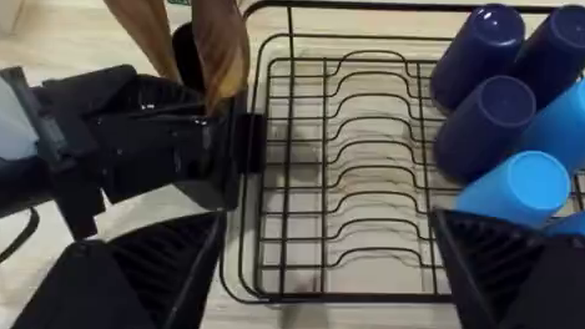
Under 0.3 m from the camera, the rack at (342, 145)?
Nope.

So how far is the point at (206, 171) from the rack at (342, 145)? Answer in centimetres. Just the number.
19

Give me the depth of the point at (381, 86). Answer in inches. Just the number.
21

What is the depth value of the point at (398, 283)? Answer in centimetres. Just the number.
45

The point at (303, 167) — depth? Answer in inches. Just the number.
20

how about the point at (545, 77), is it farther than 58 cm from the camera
Nope.

